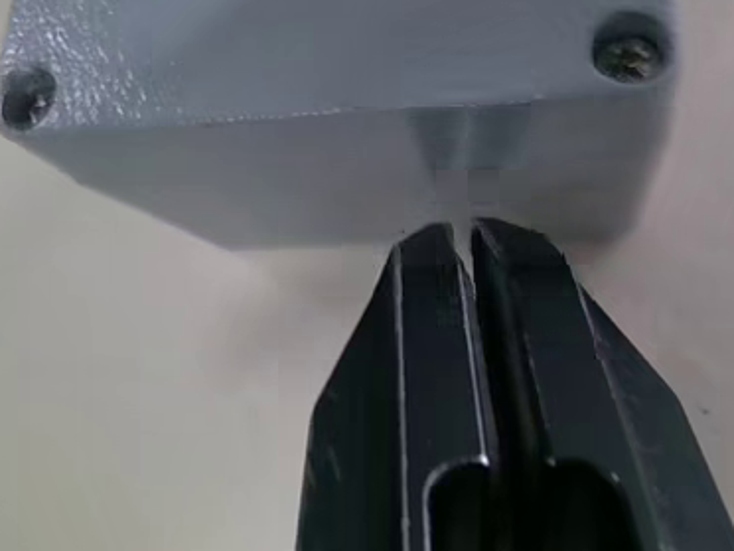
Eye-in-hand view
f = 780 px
The camera is separated from pixel 245,241 by 4.9 inches.
From the camera, pixel 541,204 is more distant than pixel 693,439 by 1.4 inches.
Pixel 176,78 has a depth from the camera of 3.3 inches.
The distance separating pixel 176,78 and pixel 245,241 is roughly 1.7 inches.
The distance from the camera to pixel 176,28 comes out to 3.3 inches.
The estimated depth of pixel 133,123 from the camera is 3.3 inches.
Pixel 249,56 has a depth from the camera of 3.2 inches.
